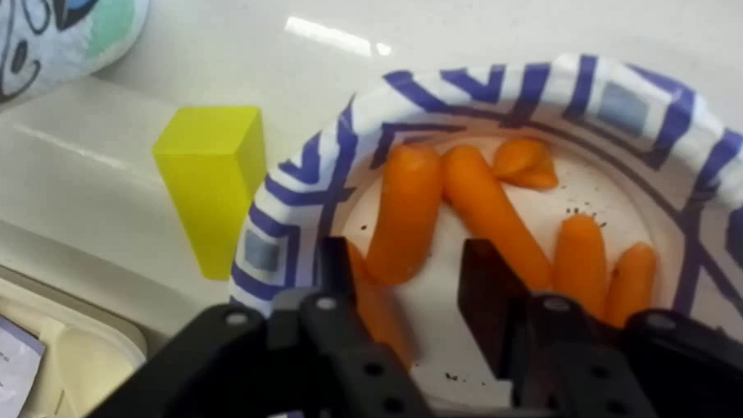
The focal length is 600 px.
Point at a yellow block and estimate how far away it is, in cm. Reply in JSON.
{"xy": [210, 189], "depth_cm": 19.1}
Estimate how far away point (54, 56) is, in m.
0.151
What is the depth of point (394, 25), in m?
0.179
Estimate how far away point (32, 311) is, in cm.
25.2
